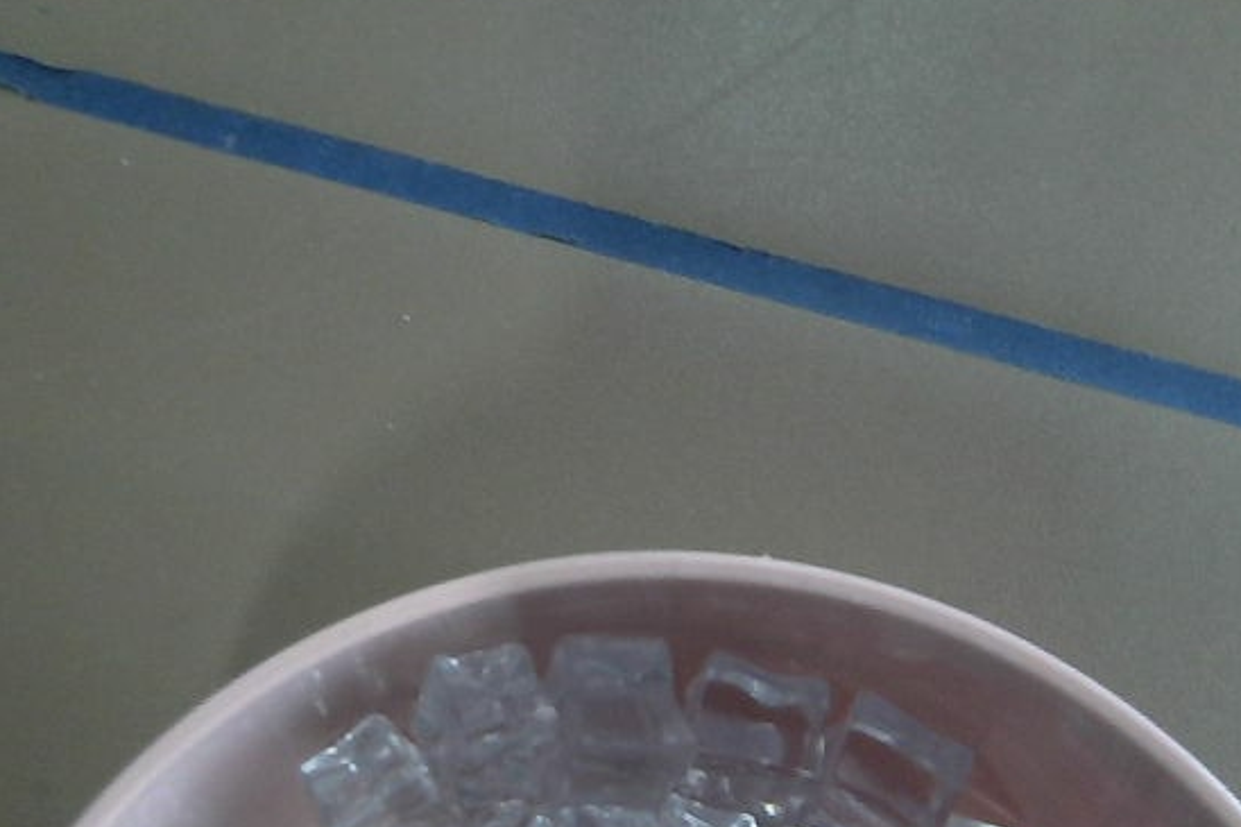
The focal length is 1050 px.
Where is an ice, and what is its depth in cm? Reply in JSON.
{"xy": [612, 685], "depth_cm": 18.2}
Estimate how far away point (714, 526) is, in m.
0.235
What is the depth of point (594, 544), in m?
0.235
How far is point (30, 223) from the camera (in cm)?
24.2
